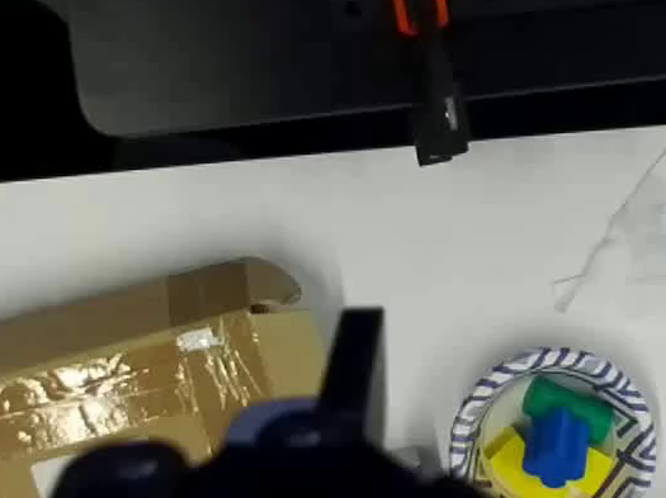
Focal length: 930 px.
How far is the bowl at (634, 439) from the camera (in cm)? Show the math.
Real span ≈ 15.2 cm
Opposite edges: (476, 382), (646, 491)
Span in the image = √((646 - 476)² + (491 - 382)²) = 202 px
Depth = focal length · real span / span in the image = 930 · 15.2 / 202 = 70.0 cm
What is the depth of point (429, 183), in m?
0.69
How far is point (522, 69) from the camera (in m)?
0.54
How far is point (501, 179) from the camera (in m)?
0.69
